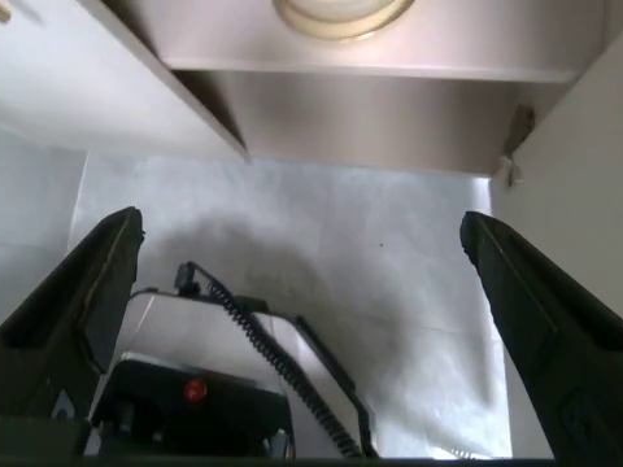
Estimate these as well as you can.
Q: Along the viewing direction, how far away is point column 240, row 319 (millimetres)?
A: roughly 538 mm
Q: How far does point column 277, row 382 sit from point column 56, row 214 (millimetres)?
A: roughly 622 mm
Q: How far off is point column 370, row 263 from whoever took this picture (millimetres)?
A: roughly 754 mm
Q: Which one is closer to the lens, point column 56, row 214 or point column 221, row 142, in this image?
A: point column 221, row 142
